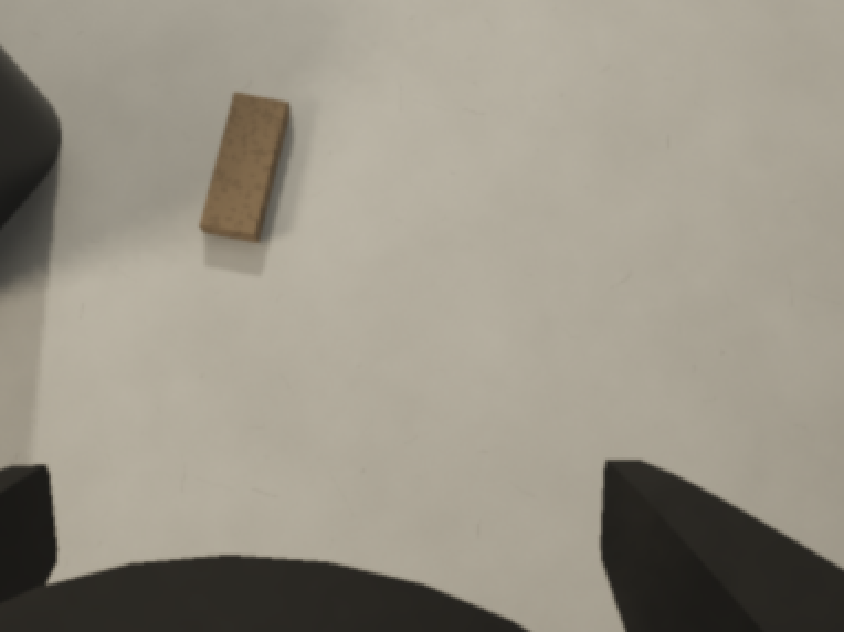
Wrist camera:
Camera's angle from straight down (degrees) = 11
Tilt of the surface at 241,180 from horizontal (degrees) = 0
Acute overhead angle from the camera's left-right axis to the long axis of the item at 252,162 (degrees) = 79
